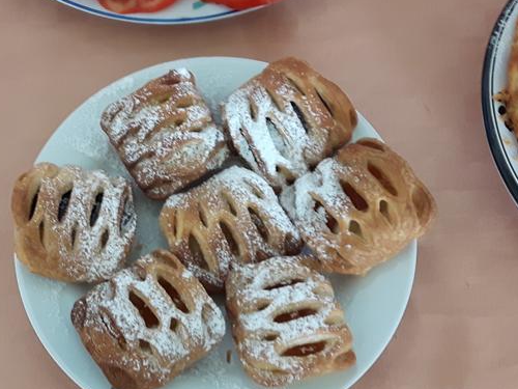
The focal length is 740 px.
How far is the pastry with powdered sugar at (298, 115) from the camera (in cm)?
43.4
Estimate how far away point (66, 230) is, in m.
0.418
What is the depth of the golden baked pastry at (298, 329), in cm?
38.8
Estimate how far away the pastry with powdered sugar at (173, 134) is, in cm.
43.4
